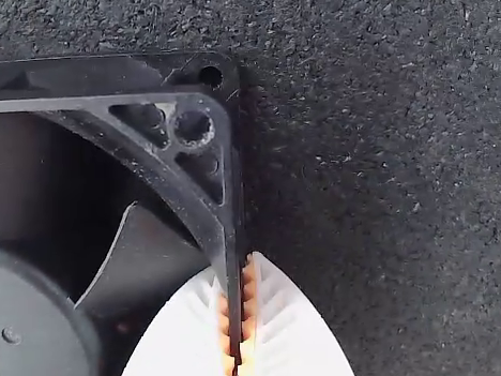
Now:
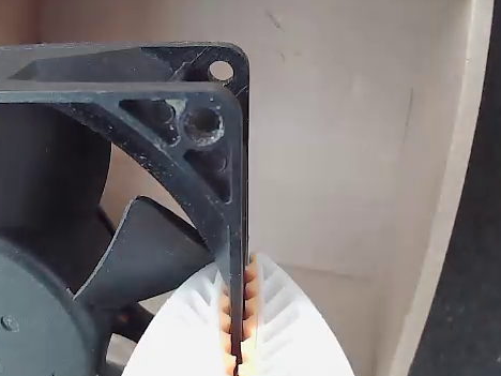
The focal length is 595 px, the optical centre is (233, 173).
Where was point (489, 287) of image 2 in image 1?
out of view
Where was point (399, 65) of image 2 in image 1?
out of view
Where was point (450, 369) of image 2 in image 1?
out of view
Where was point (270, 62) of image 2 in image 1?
out of view
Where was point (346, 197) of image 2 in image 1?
out of view
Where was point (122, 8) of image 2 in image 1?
out of view
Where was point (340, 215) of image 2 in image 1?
out of view
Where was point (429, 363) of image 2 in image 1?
out of view
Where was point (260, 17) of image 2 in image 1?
out of view
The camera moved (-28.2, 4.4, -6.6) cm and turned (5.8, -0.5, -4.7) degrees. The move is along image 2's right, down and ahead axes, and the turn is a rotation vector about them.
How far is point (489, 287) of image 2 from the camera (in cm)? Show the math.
Match in image 1: out of view, so can't triangulate
Depth ≈ 23.6 cm
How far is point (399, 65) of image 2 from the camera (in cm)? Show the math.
Match in image 1: out of view, so can't triangulate
Depth ≈ 22.0 cm
